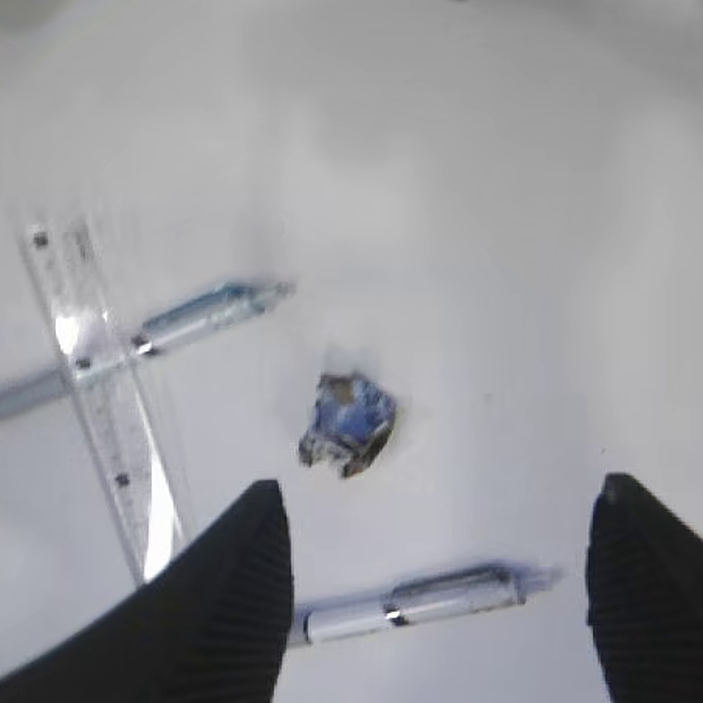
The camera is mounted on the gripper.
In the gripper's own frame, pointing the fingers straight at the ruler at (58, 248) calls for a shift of 146 mm left and 20 mm down.
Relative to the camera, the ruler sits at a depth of 305 mm.
